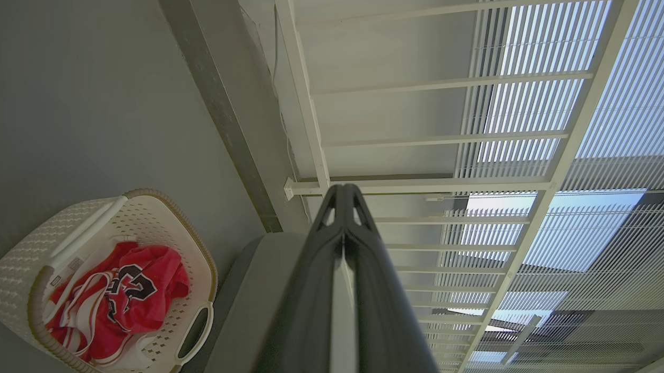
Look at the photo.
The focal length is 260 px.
Estimate how far from the lens the point at column 295, row 143 is. Answer: 1.145 m
how far away is the point at column 217, row 54 from the camera in this shot Answer: 0.642 m
Would you say the point at column 272, row 143 or the point at column 41, row 115 is farther from the camera? Answer: the point at column 272, row 143
Who's closer to the camera, the point at column 571, row 221 or the point at column 613, row 82? Answer: the point at column 613, row 82
